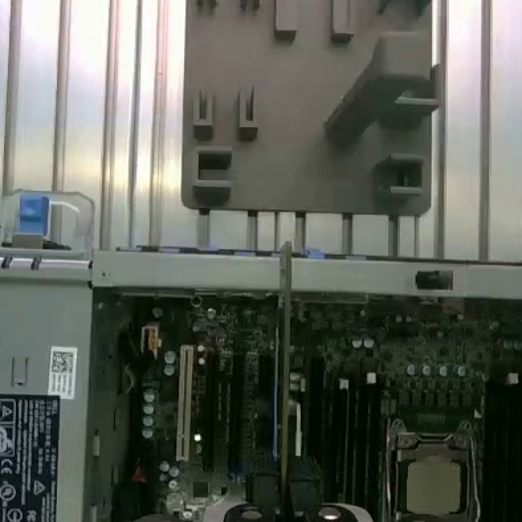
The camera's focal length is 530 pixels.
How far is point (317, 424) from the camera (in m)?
0.410
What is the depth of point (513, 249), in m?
0.447
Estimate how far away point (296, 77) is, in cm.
43.1
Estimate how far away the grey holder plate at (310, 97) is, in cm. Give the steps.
Real size ≈ 20.1 cm
Edge pixels: (186, 77), (440, 84)
Size in the image = √((440 - 186)² + (84 - 77)²) = 254 px
Depth = focal length × real size / size in the image = 530 × 20.1 / 254 = 41.9 cm
